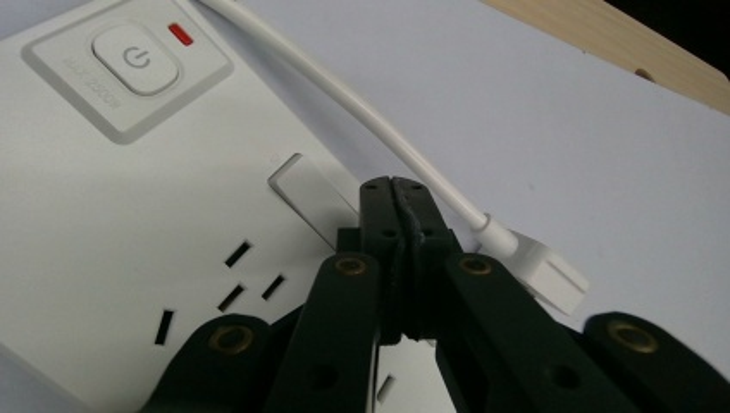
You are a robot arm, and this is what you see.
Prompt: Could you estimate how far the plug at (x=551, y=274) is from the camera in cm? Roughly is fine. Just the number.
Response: 14

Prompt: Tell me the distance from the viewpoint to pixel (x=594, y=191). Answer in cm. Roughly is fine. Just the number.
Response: 23

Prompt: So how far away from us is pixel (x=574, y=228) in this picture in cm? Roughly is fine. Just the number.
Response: 21

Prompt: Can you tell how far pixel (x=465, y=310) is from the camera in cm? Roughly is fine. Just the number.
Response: 6

